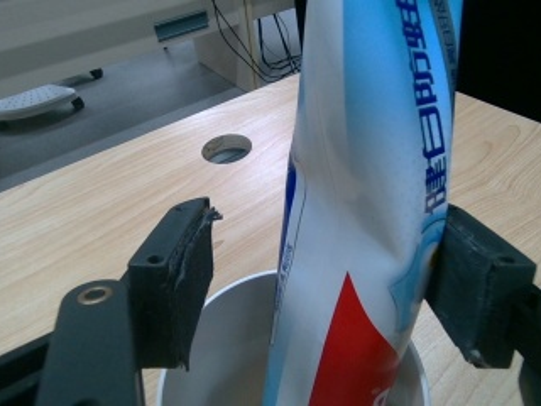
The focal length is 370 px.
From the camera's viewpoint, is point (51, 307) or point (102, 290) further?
point (51, 307)

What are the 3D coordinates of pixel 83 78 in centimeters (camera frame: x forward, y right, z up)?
(200.9, -103.2, 68.7)

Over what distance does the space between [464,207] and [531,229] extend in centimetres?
4.5

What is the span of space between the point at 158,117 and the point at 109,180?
4.481ft

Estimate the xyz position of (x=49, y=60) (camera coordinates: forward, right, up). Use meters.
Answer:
(1.184, -0.720, 0.467)

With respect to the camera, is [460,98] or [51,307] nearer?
[51,307]

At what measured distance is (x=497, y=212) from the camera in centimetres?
26.9

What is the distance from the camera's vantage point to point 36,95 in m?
1.638

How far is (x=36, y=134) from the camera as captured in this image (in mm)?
1600

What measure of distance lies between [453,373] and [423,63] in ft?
0.599

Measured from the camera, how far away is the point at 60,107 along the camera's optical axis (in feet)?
5.807

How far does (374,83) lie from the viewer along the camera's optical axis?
0.211 feet

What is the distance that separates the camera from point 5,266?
10.77 inches

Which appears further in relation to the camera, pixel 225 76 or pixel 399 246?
pixel 225 76

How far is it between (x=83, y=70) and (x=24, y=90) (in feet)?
0.644

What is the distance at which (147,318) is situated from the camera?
0.240 ft

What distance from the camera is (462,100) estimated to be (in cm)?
38.8

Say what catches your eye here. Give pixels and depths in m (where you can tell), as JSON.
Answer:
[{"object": "white cup", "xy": [252, 362]}, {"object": "toothpaste tube", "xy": [371, 195], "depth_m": 0.069}]
